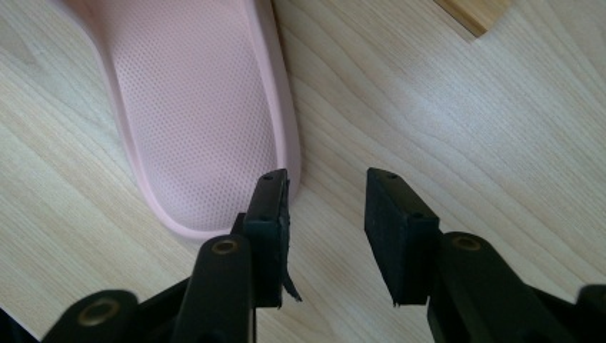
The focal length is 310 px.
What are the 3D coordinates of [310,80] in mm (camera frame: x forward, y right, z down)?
(180, 5, -52)

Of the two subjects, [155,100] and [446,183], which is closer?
[155,100]

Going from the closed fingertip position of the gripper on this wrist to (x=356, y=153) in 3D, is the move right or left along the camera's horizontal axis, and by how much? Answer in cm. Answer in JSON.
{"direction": "right", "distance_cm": 2.2}

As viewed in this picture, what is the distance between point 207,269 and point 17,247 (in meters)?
0.190

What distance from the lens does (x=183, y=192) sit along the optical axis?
149 mm

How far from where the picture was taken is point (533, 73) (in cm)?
17.9

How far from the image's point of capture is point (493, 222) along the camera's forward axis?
180 mm

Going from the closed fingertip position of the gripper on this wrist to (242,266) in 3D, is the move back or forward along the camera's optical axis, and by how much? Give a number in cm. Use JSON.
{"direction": "back", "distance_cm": 4.8}

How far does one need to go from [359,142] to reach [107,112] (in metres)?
0.147

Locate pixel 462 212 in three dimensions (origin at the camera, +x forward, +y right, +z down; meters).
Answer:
(0.180, 0.093, 0.024)

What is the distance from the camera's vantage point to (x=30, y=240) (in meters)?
0.181

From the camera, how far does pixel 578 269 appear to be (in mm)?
179

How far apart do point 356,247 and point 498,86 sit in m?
0.125

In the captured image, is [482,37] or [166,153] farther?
[482,37]

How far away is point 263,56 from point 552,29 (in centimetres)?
16.8

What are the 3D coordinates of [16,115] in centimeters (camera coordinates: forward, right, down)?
(18.0, -16.7, -3.3)

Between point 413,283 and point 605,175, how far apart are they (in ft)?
0.595

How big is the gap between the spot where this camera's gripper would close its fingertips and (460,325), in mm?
62

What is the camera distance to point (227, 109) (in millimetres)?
148

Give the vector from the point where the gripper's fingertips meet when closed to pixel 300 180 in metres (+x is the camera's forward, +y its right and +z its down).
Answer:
(0.068, -0.010, -0.001)

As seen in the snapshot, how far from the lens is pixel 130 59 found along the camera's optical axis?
0.488 ft

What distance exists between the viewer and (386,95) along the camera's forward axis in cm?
18.0

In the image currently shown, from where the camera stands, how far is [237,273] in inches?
2.46

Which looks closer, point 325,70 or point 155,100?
point 155,100

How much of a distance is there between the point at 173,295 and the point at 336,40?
0.160 meters
